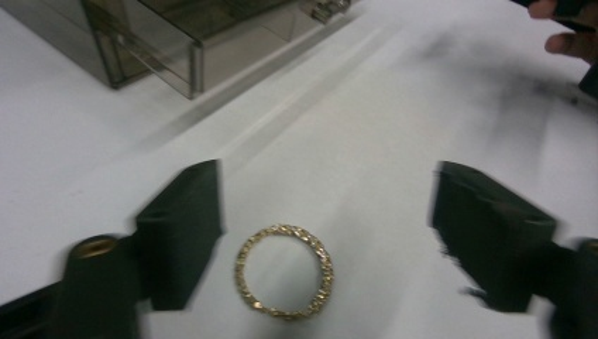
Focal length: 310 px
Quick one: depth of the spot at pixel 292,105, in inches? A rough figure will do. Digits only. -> 8
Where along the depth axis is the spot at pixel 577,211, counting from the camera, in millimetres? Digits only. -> 202
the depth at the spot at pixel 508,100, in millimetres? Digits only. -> 266
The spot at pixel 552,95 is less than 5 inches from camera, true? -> no
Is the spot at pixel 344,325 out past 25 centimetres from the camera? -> no
